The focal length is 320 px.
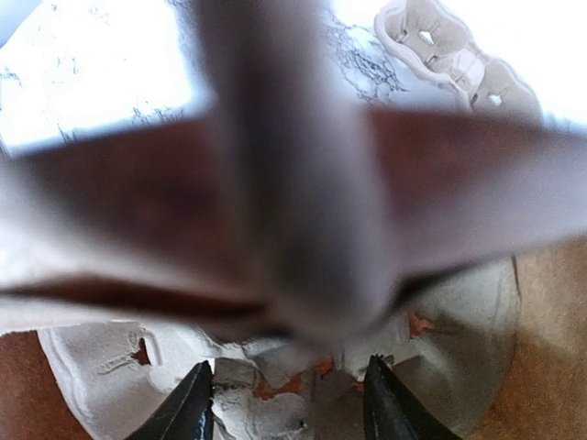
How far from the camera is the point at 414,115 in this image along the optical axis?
312 millimetres

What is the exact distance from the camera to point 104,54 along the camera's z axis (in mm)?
319

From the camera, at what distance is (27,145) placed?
1.058 ft

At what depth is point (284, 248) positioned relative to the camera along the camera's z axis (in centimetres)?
29.4

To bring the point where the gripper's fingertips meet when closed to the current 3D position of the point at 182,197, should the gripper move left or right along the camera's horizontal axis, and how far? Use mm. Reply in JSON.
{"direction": "left", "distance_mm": 106}

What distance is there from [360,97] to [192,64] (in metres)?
0.190

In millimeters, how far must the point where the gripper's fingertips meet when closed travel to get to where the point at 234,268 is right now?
194

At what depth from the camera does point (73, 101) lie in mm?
320

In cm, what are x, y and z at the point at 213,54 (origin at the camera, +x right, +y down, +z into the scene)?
(-8.1, -18.2, 31.6)

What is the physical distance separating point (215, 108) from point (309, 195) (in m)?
0.136

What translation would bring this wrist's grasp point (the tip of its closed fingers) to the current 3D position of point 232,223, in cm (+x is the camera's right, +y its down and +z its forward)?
(-5.3, -4.6, 21.0)

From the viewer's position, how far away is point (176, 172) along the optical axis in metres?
0.314

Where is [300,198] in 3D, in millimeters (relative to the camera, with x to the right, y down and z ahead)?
(14, -19, 311)

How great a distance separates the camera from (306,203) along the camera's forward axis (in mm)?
309

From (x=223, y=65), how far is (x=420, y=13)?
9.06 inches

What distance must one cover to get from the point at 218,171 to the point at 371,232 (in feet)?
0.533

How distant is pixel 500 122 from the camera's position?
0.998ft

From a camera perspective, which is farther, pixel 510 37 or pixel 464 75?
pixel 510 37

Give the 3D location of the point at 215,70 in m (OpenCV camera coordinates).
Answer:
(-0.077, -0.161, 0.316)

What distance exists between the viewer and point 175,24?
0.317 meters

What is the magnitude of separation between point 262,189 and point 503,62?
0.302 m

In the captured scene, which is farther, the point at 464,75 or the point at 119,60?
the point at 119,60

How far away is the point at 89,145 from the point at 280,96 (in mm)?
232
